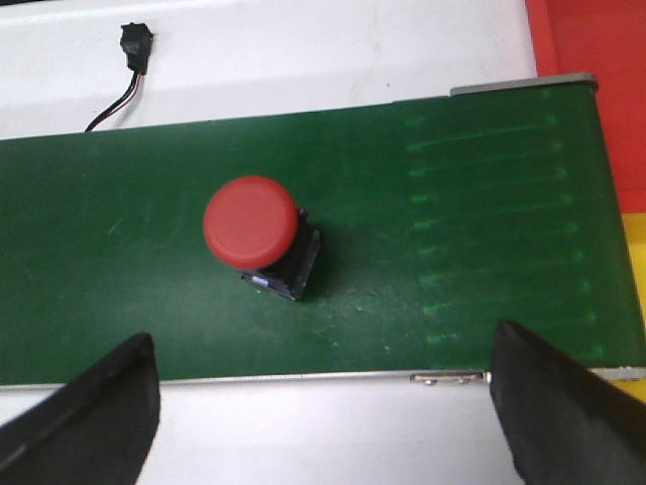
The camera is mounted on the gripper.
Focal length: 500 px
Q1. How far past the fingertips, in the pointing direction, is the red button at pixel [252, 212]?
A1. ~3.6 inches.

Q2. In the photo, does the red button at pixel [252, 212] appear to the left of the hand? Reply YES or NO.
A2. YES.

